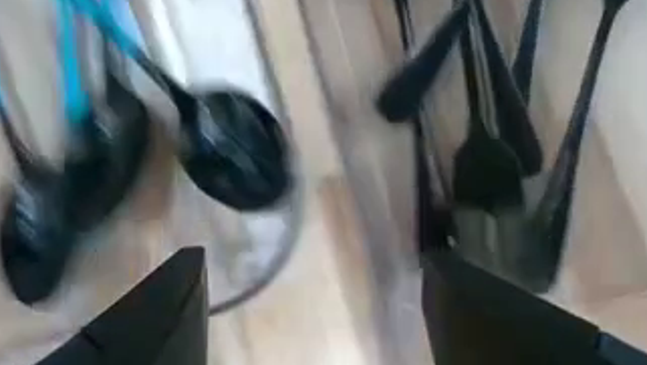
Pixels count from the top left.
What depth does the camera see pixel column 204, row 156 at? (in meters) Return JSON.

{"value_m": 0.254}

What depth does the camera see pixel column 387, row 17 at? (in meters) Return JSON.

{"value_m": 0.267}

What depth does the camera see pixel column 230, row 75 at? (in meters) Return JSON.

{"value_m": 0.271}

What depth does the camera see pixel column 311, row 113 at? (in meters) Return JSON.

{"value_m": 0.269}

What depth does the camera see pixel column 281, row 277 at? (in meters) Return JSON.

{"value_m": 0.269}

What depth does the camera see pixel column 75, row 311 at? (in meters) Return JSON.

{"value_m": 0.275}

